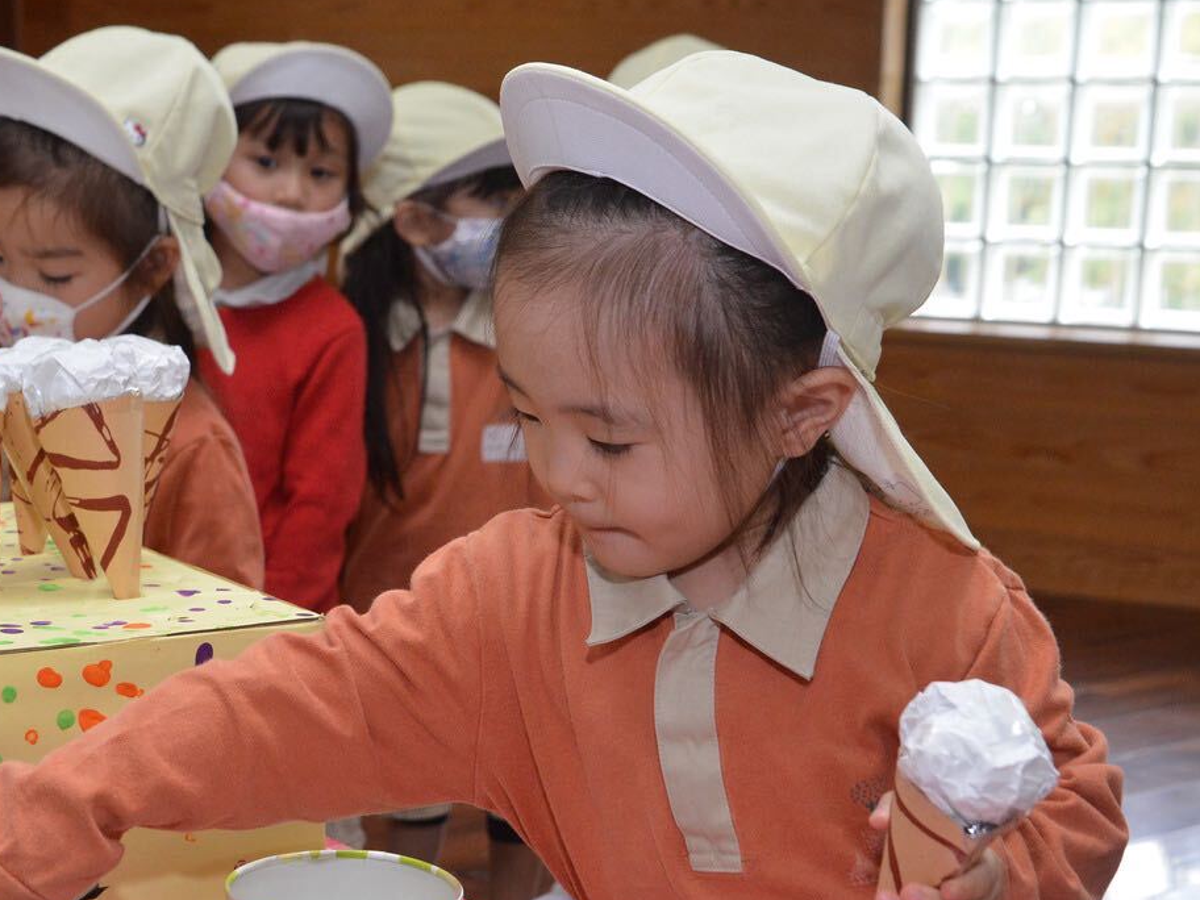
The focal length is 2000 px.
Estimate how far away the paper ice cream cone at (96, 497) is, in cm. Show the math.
Endpoints: (111, 398), (115, 598)
Physical size ≈ 13.9 cm
Size in pixels = √((115 - 111)² + (598 - 398)²) = 200 px
Depth = focal length · physical size / size in pixels = 2000 · 13.9 / 200 = 139.0 cm
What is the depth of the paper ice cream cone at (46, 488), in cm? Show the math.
Endpoints: (10, 393), (92, 579)
Physical size ≈ 14.5 cm
Size in pixels = √((92 - 10)² + (579 - 393)²) = 203 px
Depth = focal length · physical size / size in pixels = 2000 · 14.5 / 203 = 142.9 cm
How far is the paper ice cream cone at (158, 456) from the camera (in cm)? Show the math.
Endpoints: (150, 400), (150, 507)
Physical size ≈ 7.8 cm
Size in pixels = 507 - 400 = 107 px
Depth = focal length · physical size / size in pixels = 2000 · 7.8 / 107 = 145.8 cm
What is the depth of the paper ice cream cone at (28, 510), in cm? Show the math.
Endpoints: (11, 449), (31, 555)
Physical size ≈ 8.2 cm
Size in pixels = √((31 - 11)² + (555 - 449)²) = 108 px
Depth = focal length · physical size / size in pixels = 2000 · 8.2 / 108 = 151.9 cm
